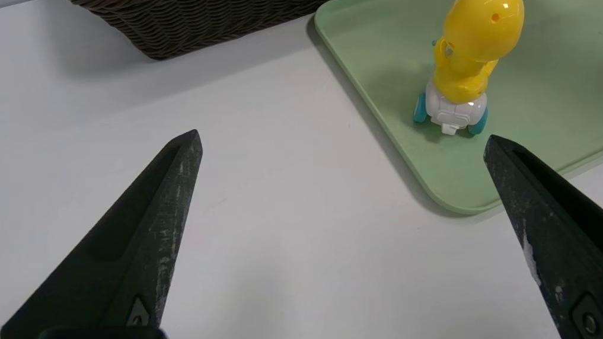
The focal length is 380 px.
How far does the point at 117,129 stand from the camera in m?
0.34

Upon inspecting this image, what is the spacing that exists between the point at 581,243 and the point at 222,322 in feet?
0.74

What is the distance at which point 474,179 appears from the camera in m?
0.30

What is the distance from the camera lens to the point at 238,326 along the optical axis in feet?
0.83

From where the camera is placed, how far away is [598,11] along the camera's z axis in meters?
0.39

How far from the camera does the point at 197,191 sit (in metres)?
0.30

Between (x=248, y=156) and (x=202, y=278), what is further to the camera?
(x=248, y=156)

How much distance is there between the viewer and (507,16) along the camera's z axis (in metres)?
0.23

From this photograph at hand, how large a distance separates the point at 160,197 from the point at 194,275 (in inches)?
7.72

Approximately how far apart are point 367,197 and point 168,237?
21.7 centimetres

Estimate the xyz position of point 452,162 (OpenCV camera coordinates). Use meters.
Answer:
(0.122, -0.006, 0.305)

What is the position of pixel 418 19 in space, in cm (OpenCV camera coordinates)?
(12.4, -15.9, 39.4)

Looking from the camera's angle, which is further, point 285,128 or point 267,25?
point 267,25

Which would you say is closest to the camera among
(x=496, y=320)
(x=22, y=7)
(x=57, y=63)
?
(x=496, y=320)

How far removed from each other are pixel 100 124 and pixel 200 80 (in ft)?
0.32

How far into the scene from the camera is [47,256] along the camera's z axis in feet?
0.93

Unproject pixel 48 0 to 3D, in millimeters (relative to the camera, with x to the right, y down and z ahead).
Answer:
(-291, -195, 438)

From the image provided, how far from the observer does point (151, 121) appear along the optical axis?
34.2cm

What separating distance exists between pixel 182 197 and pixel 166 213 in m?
0.01

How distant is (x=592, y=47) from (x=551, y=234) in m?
0.39

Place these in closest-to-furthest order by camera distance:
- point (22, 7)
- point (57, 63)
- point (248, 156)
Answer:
1. point (248, 156)
2. point (57, 63)
3. point (22, 7)

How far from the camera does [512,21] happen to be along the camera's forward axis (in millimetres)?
234
